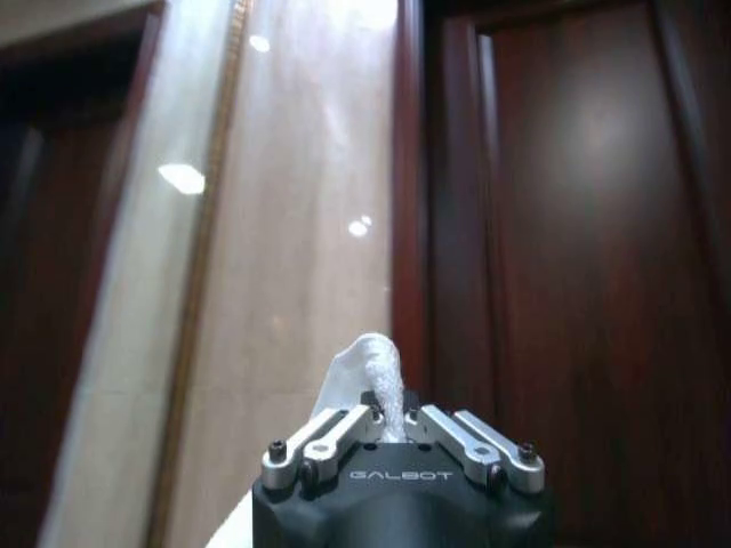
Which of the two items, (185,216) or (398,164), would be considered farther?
(185,216)

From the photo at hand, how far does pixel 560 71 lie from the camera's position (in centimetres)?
94.1

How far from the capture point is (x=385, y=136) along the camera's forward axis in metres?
0.935

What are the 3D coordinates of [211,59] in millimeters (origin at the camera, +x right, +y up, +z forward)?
(-524, 550, 1236)

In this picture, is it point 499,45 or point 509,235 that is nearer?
point 509,235

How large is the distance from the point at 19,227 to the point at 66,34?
24.71 inches

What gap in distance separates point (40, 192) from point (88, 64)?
1.387 feet

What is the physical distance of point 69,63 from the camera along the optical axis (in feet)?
4.958

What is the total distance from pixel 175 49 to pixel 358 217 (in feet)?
3.088

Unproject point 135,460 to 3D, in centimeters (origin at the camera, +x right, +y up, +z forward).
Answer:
(-55.6, -32.3, 88.2)

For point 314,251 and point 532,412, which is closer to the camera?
point 532,412

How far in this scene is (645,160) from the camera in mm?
815

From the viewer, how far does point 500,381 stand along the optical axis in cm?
78.2

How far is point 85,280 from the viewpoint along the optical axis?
1.252 metres

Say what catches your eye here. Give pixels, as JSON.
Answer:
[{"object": "towel", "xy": [371, 372]}]

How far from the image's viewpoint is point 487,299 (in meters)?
0.837

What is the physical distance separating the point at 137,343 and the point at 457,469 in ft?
3.563

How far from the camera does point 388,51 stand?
1007 millimetres
